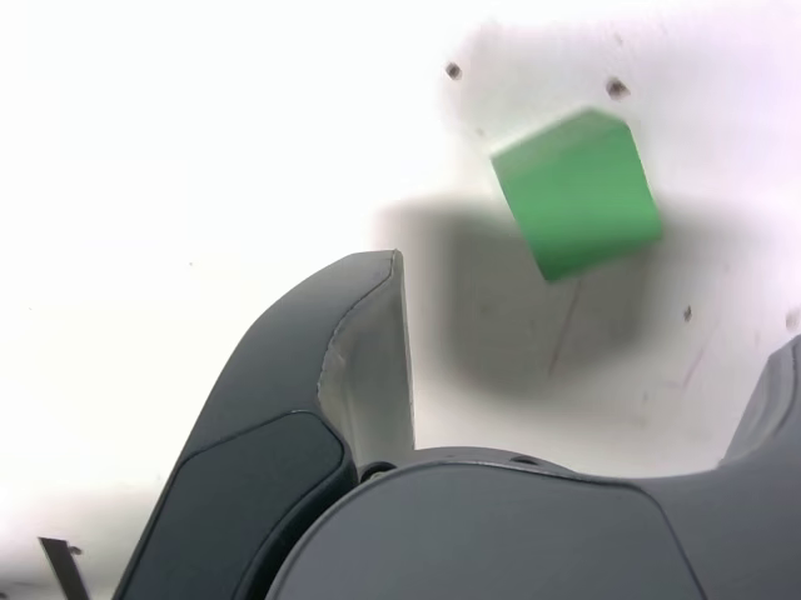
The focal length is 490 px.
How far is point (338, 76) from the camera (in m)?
0.18
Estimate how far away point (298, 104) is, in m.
0.18
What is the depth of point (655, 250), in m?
0.20
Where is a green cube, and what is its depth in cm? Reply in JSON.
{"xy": [573, 186], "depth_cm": 15.2}
